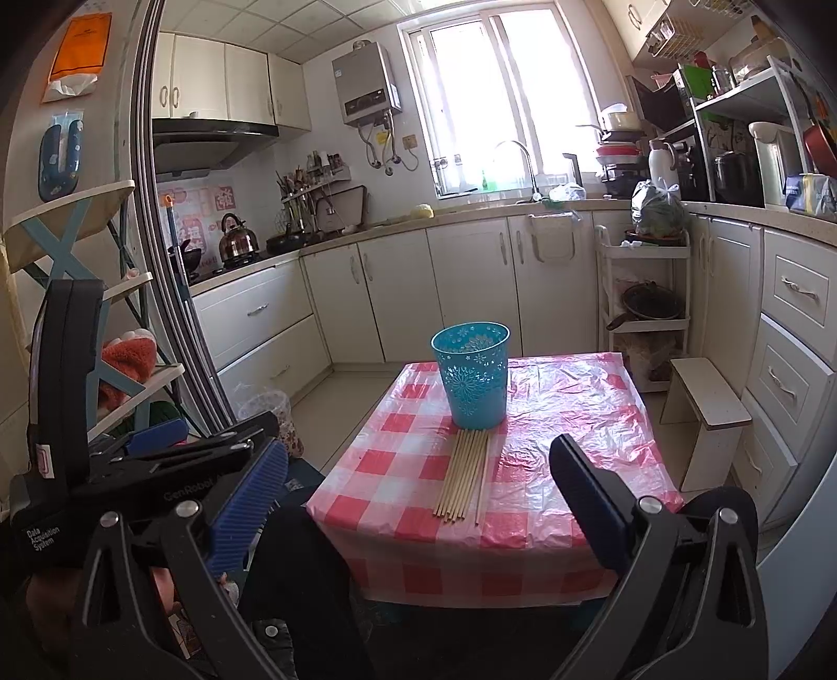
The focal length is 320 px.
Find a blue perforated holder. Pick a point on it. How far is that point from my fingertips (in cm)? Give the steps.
Where the fingertips would meet: pixel (421, 439), depth ≈ 12.9 cm
Blue perforated holder: pixel (460, 355), depth ≈ 48.4 cm
Ahead = object depth − fingertip depth = 48.4 − 12.9 = 35.5 cm
Right of the fingertips ≈ 6.1 cm
Down from the fingertips ≈ -2.9 cm
Distance = √(ahead² + right² + down²) = √(35.5² + 6.1² + (-2.9)²) = 36.1 cm
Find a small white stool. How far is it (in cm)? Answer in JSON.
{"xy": [690, 378], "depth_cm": 73.0}
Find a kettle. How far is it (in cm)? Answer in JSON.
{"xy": [239, 241], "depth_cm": 151.3}
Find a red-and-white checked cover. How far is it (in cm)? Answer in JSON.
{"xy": [527, 553], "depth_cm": 31.0}
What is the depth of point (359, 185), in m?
1.919
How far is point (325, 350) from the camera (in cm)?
187.7
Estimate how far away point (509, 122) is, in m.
1.525
